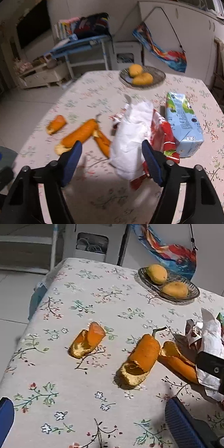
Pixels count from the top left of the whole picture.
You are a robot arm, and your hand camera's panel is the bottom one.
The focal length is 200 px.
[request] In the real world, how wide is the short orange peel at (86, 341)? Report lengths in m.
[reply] 0.026 m.
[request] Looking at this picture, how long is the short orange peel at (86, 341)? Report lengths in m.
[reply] 0.051 m.
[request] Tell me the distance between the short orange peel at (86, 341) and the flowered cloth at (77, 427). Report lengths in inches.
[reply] 3.9 in.
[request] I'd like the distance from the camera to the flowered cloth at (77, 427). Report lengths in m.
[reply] 0.169 m.
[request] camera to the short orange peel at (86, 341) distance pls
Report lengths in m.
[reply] 0.233 m.
